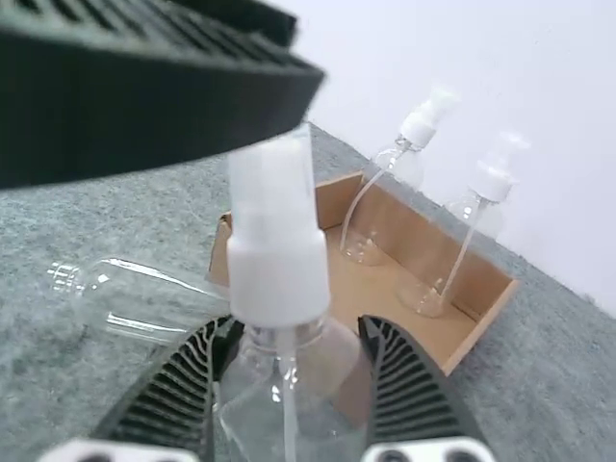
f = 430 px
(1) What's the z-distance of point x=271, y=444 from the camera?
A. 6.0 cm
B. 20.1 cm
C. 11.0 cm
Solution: C
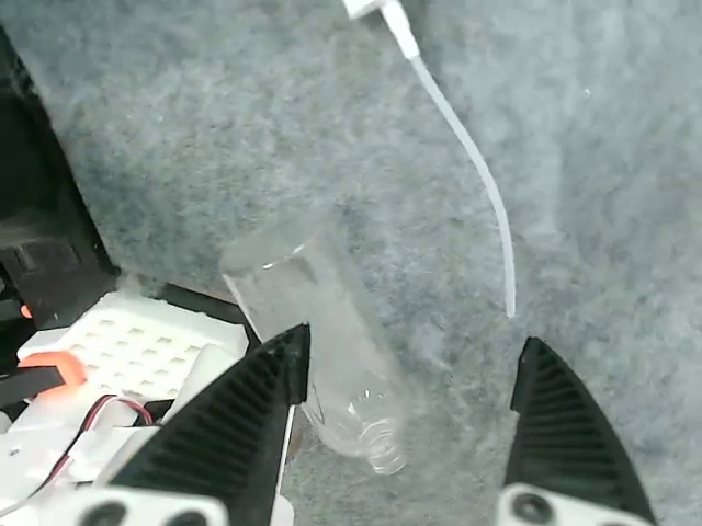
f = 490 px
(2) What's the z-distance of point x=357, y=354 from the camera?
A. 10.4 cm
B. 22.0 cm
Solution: B
